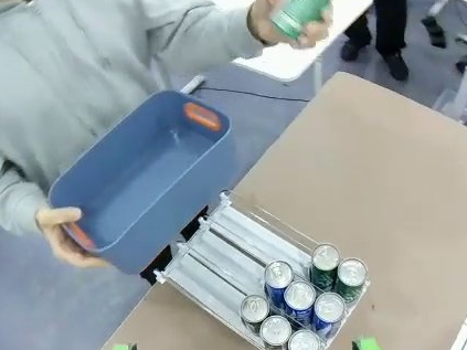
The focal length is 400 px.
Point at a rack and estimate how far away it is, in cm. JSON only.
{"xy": [216, 271], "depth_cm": 83.7}
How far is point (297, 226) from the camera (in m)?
0.865
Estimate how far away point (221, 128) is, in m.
0.715
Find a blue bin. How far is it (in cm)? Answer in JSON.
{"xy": [140, 183], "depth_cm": 74.4}
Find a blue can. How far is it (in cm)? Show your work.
Location: (300, 296)
Edges: (285, 300), (312, 305)
Span in the image = sqrt((312 - 285)^2 + (305 - 300)^2) = 27 px
True span ≈ 4.6 cm
Depth = focal length * true span / span in the image = 400 * 4.6 / 27 = 68.1 cm
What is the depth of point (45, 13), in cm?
52.2
